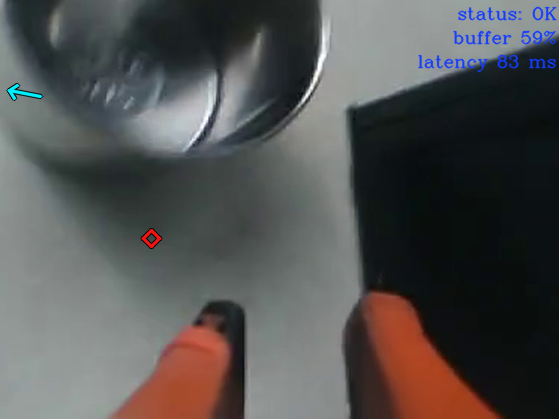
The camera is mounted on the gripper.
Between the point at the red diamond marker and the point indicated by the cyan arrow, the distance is 6.5 centimetres.
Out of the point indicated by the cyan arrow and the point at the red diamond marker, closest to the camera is the point indicated by the cyan arrow.
